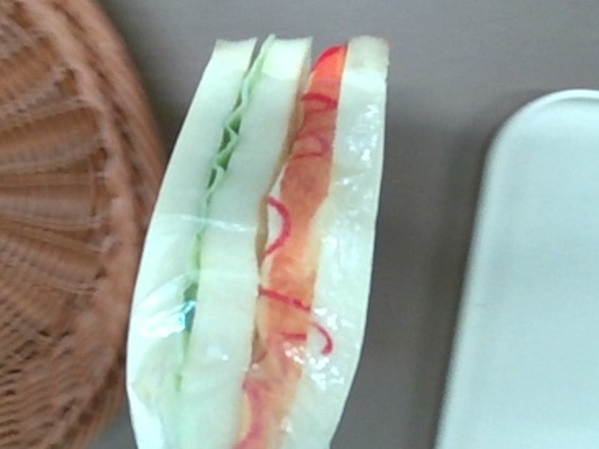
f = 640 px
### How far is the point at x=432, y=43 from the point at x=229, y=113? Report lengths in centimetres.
I'd say 15.9 cm.

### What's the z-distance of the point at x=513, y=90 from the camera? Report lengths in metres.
Its depth is about 0.275 m.

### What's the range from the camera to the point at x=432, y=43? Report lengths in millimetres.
About 271 mm.

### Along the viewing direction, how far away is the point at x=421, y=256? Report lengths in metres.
Maybe 0.298 m.

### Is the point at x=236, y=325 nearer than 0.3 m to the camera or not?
yes

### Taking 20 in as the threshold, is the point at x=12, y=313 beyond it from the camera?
no

